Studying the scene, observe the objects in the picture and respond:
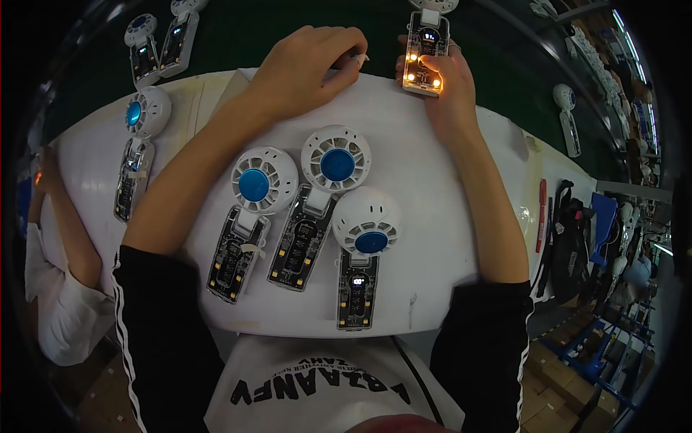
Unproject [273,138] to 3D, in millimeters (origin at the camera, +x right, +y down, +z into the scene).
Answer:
(-81, -89, 209)

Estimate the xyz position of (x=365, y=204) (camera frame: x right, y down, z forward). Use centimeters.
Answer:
(1.2, -1.5, 17.2)

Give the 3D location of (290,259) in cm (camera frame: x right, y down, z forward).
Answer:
(-6.0, 3.4, 21.4)

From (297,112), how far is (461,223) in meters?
0.239

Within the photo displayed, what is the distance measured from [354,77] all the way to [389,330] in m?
0.310

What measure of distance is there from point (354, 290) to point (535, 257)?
370mm

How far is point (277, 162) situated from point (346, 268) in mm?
125

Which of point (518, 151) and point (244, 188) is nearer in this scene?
point (244, 188)

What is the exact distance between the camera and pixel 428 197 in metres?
0.255

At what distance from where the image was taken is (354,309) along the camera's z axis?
238 millimetres

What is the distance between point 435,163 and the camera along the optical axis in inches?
9.70

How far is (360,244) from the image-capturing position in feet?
0.602

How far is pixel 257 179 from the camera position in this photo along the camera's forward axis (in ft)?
0.534

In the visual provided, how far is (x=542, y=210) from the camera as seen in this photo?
0.299 m

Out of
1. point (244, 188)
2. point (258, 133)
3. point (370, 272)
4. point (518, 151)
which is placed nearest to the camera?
point (244, 188)

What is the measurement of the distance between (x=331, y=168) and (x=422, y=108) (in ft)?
0.476

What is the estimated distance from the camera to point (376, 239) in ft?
0.594

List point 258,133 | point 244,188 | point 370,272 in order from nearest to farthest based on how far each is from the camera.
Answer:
point 244,188, point 258,133, point 370,272

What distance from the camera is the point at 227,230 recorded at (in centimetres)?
19.6

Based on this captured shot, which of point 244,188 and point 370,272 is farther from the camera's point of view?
point 370,272

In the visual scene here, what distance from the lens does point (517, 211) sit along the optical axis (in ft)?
0.940

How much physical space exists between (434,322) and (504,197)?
0.663ft
